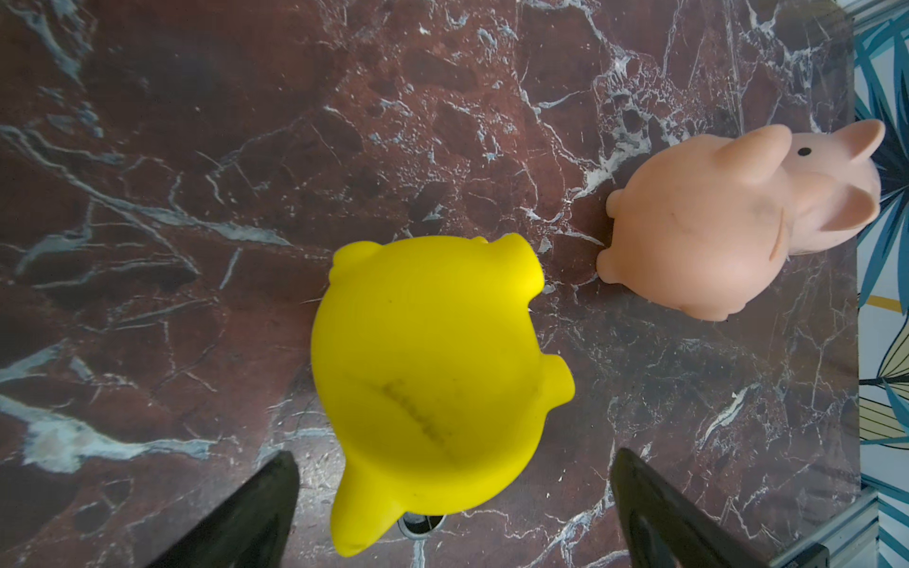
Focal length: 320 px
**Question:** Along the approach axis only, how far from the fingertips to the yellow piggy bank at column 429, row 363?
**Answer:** About 2.5 cm.

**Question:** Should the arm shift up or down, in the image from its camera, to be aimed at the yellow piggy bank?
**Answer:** Up.

